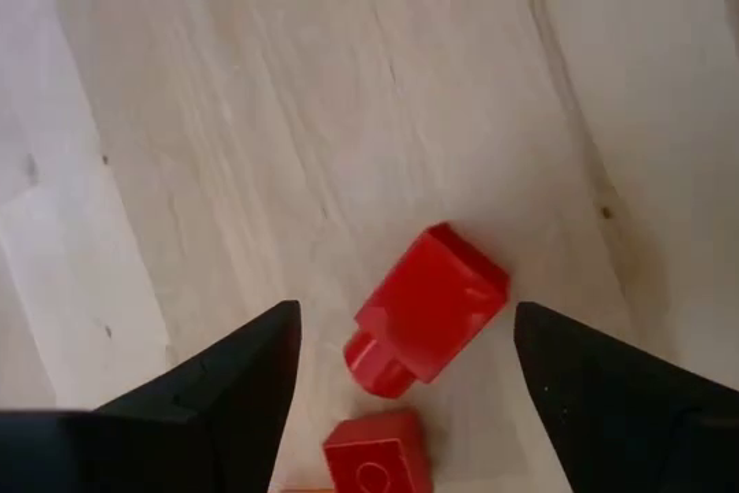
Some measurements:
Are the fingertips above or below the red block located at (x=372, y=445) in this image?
above
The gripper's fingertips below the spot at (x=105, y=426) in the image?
no
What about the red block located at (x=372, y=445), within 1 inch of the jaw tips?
no
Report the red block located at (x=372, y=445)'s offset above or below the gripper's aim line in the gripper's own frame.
0.061 m down
